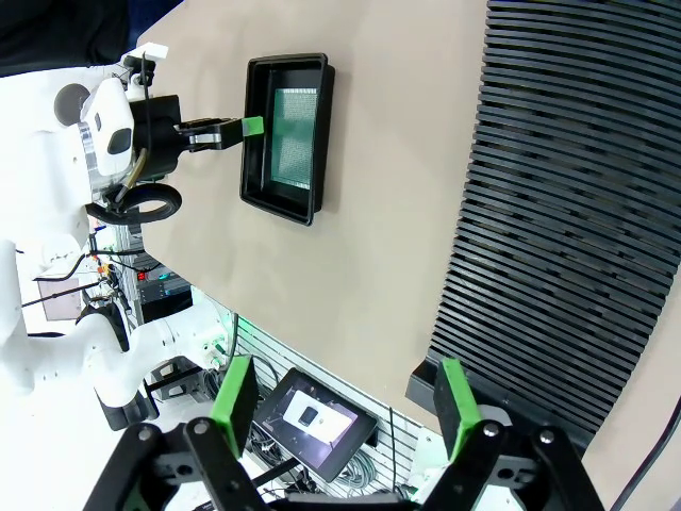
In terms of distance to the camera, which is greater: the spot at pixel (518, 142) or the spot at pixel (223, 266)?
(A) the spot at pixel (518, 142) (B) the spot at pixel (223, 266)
B
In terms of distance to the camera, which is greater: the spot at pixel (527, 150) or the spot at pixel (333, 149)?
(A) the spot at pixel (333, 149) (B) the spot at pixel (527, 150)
A
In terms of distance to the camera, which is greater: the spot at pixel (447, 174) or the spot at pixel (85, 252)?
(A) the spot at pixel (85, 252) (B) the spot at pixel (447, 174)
A
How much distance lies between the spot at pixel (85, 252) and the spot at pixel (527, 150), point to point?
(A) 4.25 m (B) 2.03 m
B
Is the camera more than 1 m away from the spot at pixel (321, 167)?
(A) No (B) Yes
A
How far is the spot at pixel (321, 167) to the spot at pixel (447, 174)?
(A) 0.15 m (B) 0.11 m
A
